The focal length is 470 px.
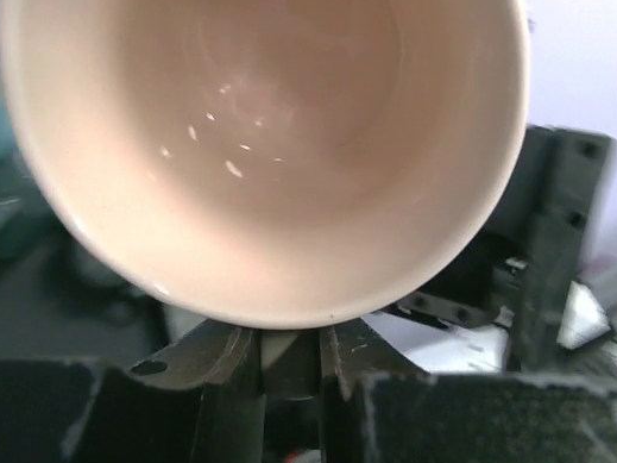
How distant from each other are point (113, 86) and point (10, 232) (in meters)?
0.429

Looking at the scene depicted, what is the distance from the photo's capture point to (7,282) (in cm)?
47.3

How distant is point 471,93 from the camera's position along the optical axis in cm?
10.5

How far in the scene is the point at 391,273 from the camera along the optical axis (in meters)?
0.102

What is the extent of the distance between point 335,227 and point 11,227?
1.431ft

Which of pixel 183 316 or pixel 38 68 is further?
pixel 183 316

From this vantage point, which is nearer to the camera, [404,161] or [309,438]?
[404,161]

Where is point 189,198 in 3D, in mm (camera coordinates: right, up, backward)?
(-30, 8, -118)

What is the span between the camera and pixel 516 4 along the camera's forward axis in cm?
8.7

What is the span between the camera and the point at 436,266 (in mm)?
98

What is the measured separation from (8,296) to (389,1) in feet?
1.592

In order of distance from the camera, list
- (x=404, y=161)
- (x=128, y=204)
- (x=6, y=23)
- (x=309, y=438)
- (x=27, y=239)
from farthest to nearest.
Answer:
(x=309, y=438) > (x=27, y=239) > (x=404, y=161) > (x=128, y=204) > (x=6, y=23)

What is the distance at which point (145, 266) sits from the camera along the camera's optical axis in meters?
0.094

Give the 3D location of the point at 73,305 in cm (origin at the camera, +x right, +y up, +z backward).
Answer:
(-25.9, -8.1, -51.4)

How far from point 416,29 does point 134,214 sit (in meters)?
0.085

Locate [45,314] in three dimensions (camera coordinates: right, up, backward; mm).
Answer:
(-273, -87, -485)

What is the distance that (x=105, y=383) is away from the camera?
0.037 metres

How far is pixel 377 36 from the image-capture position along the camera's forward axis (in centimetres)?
13.6

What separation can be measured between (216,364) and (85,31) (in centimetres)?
7.1

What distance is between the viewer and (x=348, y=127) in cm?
14.7

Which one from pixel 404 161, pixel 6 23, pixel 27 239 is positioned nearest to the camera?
pixel 6 23

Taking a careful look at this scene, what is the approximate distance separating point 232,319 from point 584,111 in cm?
60.8
